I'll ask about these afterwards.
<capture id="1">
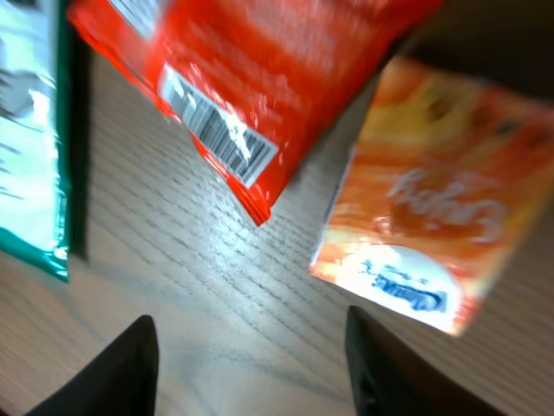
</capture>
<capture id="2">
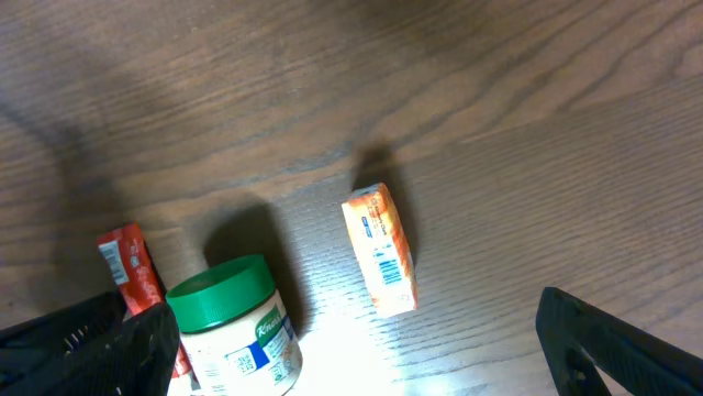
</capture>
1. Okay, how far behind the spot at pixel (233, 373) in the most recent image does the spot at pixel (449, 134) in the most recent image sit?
39 mm
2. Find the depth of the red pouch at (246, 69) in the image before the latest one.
112 mm
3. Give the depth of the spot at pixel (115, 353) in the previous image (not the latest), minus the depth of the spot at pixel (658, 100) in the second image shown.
-165 mm
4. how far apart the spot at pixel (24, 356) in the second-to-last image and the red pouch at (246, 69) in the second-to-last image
248 mm
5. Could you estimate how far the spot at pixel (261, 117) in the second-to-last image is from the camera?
116 mm
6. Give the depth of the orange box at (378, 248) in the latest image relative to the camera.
206 mm
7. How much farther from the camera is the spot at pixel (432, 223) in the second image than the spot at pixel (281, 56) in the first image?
146 mm
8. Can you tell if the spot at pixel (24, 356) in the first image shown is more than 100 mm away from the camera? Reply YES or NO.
YES
